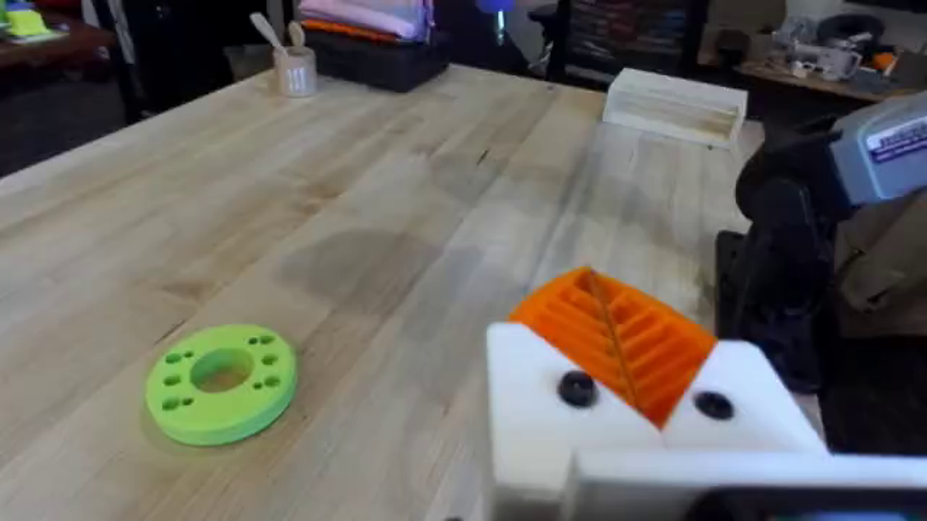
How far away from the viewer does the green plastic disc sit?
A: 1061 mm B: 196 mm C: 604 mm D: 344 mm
D: 344 mm
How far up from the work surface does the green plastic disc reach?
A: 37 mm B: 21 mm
B: 21 mm
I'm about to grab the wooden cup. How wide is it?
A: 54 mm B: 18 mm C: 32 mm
A: 54 mm
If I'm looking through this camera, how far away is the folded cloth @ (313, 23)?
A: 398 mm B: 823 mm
B: 823 mm
